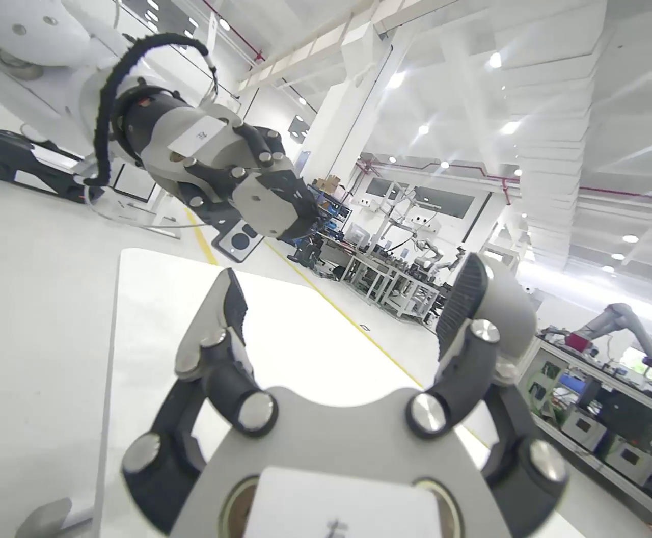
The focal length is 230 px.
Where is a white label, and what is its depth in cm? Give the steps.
Position in the image: (209, 126)
Edge pixels: (177, 153), (216, 118)
Span in the image = √((216 − 177)² + (153 − 118)²) = 52 px
Actual span ≈ 3.8 cm
Distance = focal length × actual span ÷ span in the image = 230 × 3.8 ÷ 52 = 16.8 cm
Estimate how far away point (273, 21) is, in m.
5.767
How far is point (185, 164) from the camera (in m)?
0.143
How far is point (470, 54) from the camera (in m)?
3.826
